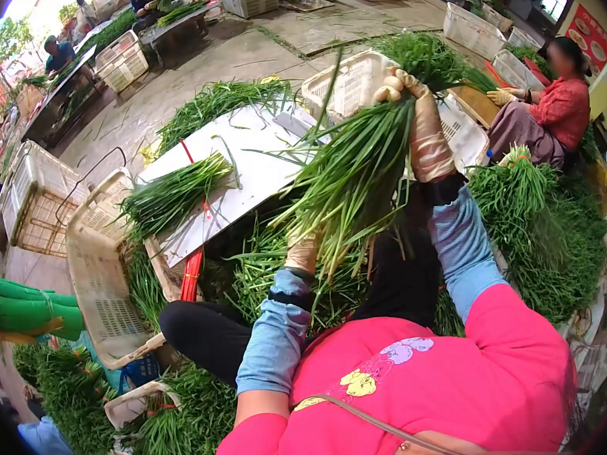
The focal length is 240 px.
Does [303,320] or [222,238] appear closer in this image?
[303,320]

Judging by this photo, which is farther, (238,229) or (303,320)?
(238,229)

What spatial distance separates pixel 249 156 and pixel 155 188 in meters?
0.332

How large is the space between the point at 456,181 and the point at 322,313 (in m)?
0.475

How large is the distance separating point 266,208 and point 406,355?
56.2cm

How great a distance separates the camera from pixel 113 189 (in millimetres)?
773

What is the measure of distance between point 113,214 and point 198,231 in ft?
2.218

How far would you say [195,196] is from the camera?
2.165 ft

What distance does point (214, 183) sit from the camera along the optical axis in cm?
66.3

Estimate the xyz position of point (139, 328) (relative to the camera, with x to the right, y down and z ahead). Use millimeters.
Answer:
(-754, 476, 821)

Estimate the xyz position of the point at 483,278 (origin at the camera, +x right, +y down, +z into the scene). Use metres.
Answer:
(0.261, 0.080, 0.265)

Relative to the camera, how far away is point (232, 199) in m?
0.692

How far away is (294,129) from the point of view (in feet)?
2.488

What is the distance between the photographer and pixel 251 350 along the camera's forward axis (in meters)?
0.360

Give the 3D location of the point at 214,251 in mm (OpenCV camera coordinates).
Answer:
(-286, 81, 721)

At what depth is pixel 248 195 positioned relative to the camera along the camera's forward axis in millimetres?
693

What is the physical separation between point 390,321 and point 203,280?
77.1cm

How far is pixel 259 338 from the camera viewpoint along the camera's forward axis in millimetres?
370

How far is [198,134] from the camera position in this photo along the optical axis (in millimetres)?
769

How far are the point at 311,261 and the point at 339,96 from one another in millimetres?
852
